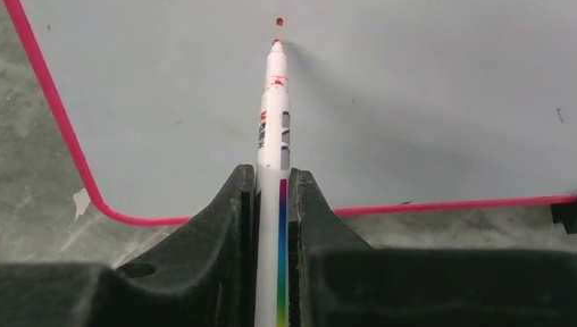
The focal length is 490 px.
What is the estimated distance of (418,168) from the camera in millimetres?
258

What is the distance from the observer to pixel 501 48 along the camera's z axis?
204 millimetres

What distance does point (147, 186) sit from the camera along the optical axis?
0.844 feet

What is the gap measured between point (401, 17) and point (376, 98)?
0.042 m

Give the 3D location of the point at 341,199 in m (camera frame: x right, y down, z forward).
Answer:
(0.029, 0.019, 0.273)

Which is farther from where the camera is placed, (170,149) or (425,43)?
(170,149)

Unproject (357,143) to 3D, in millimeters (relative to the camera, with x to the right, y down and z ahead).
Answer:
(34, -10, 242)

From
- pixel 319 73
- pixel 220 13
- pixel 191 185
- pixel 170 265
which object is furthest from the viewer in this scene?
pixel 191 185

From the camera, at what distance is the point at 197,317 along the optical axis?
0.219 feet

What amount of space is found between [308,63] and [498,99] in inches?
3.63

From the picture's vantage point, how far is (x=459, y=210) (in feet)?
1.011

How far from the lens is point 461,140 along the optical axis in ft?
0.801

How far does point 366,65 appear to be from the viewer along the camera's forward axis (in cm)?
20.8

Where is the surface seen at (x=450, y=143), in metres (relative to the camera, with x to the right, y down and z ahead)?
(0.081, -0.010, 0.246)

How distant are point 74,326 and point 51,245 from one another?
0.287m

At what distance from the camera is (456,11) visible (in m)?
0.190

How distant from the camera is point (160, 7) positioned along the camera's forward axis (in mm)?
184

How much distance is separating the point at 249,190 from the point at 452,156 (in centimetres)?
15.4

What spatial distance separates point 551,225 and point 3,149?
1.120 ft

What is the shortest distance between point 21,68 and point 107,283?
310 millimetres

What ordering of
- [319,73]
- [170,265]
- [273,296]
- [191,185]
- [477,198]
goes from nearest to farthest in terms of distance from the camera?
[170,265]
[273,296]
[319,73]
[191,185]
[477,198]

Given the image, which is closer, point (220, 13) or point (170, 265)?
point (170, 265)
